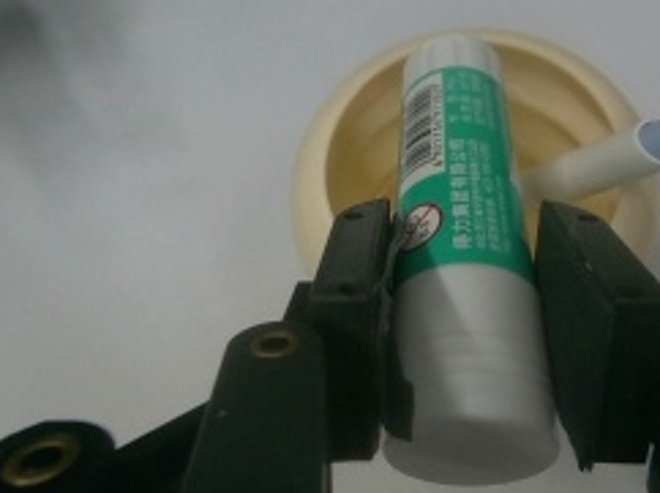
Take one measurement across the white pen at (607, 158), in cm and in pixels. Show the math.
Physical size: about 1.2 cm
Endpoints: (602, 141), (617, 187)
Size in pixels = sqrt((617 - 602)^2 + (187 - 141)^2) = 48 px
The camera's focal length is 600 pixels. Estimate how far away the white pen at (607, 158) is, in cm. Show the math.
Distance = focal length * physical size / size in pixels = 600 * 1.2 / 48 = 15.0 cm
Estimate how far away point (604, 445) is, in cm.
7.6
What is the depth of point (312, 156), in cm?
16.3
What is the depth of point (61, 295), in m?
0.261
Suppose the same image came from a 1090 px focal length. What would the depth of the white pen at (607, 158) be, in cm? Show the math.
Distance = focal length * physical size / size in pixels = 1090 * 1.2 / 48 = 27.2 cm
